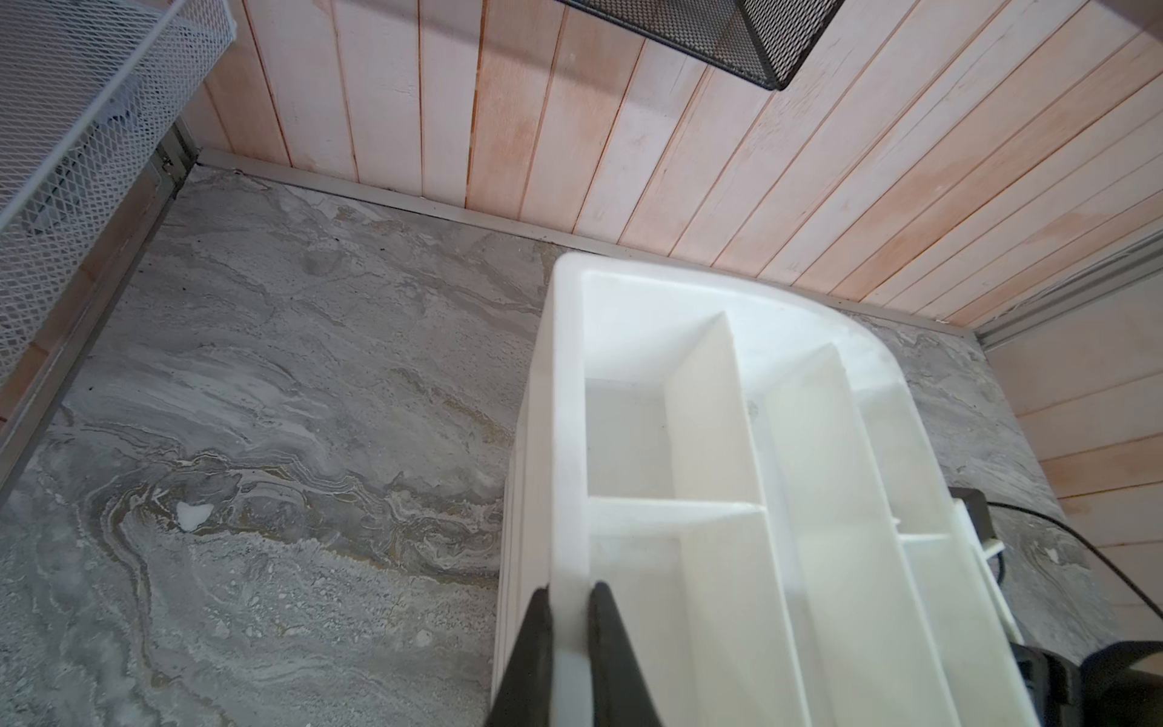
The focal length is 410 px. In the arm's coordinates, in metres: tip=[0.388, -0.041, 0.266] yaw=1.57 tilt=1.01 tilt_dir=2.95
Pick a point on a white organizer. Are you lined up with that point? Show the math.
White organizer: at (728, 395)
Going straight down, the gripper lands at: (476, 611)
Error right in the image ≈ 0.065 m
Error up in the image ≈ 0.064 m
Image right, in the arm's axes = (cos(yaw), sin(yaw)) = (cos(1.57), sin(1.57)) = (0.001, 1.000)
Image up, in the arm's axes = (-sin(yaw), cos(yaw)) = (-1.000, 0.001)
Move = error right · image right + error up · image up = 0.065 · (0.001, 1.000) + 0.064 · (-1.000, 0.001) = (-0.064, 0.065) m
Goal = tip + move = (0.388, -0.041) + (-0.064, 0.065) = (0.324, 0.024) m
Length of the move = √((-0.064)² + 0.065²) = 0.091 m
Lined up (within 0.02 m)? 0.091 ≥ 0.02, so no
